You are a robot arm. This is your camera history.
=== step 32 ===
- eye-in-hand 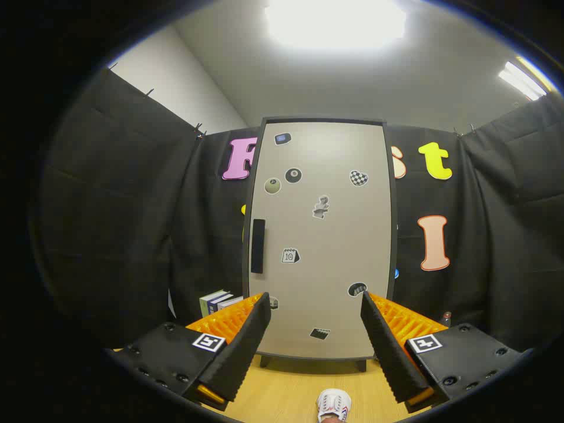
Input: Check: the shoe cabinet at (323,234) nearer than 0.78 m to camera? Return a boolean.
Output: True
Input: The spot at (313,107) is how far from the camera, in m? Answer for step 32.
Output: 2.115
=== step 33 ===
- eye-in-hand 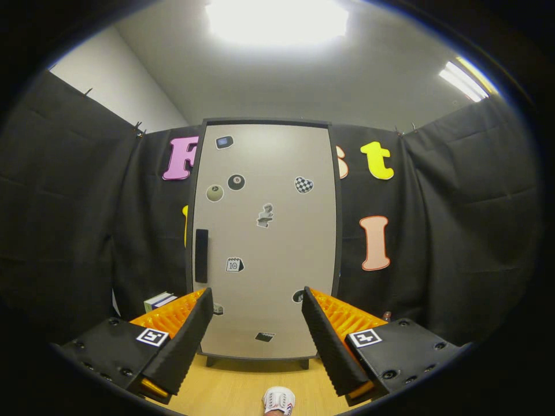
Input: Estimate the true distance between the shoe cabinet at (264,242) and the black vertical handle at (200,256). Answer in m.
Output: 0.157
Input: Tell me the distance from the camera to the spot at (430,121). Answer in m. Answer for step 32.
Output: 1.671
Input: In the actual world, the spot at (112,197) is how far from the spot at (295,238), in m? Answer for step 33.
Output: 1.068
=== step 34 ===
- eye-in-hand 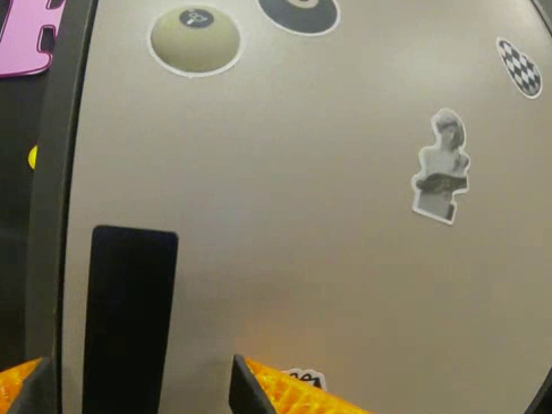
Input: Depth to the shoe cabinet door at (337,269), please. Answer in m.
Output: 0.157
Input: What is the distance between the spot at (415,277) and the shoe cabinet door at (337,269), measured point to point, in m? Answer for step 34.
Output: 0.041
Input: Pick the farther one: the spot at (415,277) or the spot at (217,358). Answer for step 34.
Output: spot at (415,277)
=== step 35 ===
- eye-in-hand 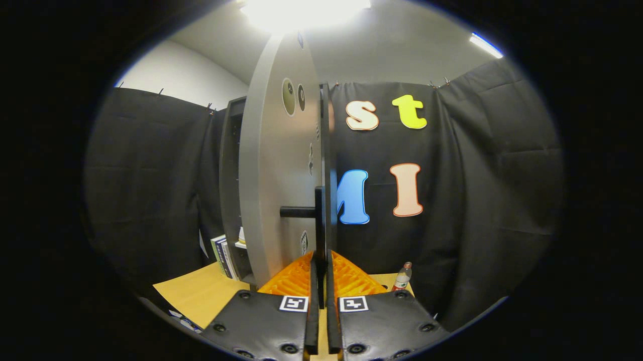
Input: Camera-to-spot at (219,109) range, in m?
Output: 1.076
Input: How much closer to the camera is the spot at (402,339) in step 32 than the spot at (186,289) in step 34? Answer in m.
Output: 0.077
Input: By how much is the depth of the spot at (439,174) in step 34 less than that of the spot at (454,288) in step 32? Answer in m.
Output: 0.417
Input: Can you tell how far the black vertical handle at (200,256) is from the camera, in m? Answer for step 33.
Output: 0.409
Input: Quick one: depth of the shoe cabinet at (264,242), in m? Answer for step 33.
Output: 0.436
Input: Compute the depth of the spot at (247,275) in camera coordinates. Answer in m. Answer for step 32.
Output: 0.474
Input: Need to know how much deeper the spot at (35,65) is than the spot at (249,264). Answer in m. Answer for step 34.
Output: 0.395
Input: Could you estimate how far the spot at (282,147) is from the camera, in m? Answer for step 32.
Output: 0.519
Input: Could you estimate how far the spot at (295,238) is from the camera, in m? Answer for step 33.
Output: 0.441
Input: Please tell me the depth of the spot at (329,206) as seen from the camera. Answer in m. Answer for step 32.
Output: 0.456
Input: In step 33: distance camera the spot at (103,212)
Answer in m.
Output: 0.707
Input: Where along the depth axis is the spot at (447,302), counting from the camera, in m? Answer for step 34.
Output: 0.167
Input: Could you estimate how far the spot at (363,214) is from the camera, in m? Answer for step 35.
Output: 0.772
